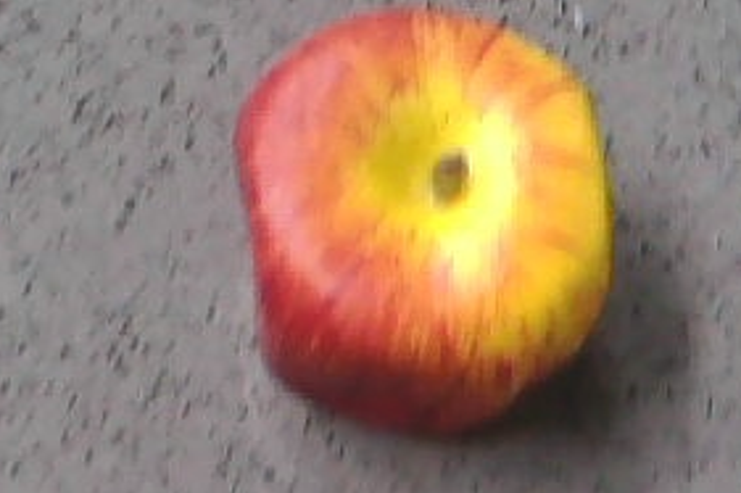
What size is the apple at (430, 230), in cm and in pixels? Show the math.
Physical size ≈ 7.4 cm
Endpoints: (403, 10), (455, 431)
Apparent size = √((455 - 403)² + (431 - 10)²) = 424 px
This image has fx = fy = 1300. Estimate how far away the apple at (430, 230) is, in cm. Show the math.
Depth = focal length · physical size / apparent size = 1300 · 7.4 / 424 = 22.7 cm
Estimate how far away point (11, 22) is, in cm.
27.6
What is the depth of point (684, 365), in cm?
27.6
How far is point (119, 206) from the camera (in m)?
0.269
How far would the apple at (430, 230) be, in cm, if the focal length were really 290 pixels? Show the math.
Depth = focal length · physical size / apparent size = 290 · 7.4 / 424 = 5.1 cm
